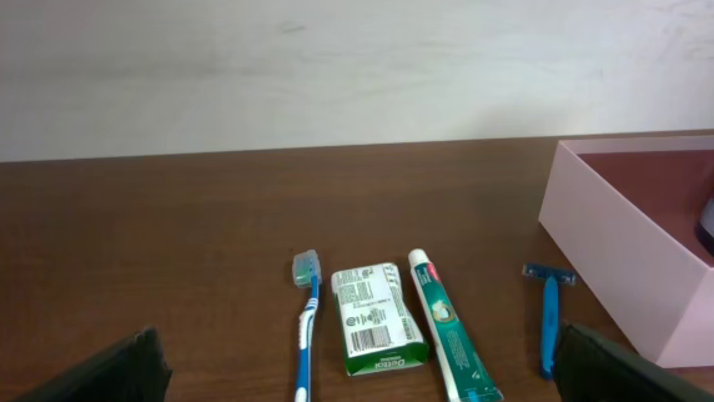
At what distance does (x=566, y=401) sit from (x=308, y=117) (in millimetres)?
564

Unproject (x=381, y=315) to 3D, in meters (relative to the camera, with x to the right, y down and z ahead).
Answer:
(0.017, 0.082, 0.290)

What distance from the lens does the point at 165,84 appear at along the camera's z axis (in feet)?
1.893

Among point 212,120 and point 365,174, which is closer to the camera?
point 365,174

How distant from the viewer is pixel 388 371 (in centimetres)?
28.4

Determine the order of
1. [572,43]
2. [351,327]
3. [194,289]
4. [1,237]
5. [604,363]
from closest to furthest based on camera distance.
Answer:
[604,363], [351,327], [194,289], [1,237], [572,43]

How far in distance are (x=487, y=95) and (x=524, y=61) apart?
2.71 inches

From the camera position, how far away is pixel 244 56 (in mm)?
564

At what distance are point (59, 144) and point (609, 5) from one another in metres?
0.821

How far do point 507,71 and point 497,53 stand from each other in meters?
0.033

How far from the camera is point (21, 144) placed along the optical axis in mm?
608

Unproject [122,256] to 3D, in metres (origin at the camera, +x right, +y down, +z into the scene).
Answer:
(-0.235, 0.056, 0.407)

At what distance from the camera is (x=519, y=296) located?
0.342 metres

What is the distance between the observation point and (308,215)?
465mm

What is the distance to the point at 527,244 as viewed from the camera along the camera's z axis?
0.406 m

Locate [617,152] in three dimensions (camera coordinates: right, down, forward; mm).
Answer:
(256, -47, 392)

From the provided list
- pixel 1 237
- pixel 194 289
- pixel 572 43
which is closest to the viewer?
pixel 194 289

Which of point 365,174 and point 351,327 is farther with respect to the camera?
point 365,174

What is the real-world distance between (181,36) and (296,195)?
10.68 inches

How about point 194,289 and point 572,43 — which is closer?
point 194,289

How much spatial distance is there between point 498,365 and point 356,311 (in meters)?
0.108

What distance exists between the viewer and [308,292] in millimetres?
354

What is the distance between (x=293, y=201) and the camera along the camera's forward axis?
0.491m
